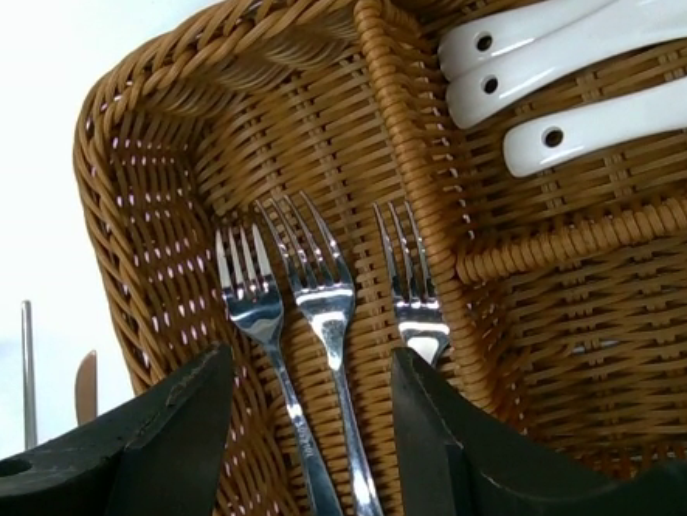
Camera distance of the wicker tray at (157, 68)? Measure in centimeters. 20.8 centimeters
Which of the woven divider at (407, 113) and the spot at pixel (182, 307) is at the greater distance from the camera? the spot at pixel (182, 307)
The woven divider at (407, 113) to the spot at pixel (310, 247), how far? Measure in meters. 0.085 meters
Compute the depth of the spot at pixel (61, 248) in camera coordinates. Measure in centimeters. 32.0 centimeters
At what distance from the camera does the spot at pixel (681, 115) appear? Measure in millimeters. 191 millimeters
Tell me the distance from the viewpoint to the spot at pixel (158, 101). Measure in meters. 0.225 meters
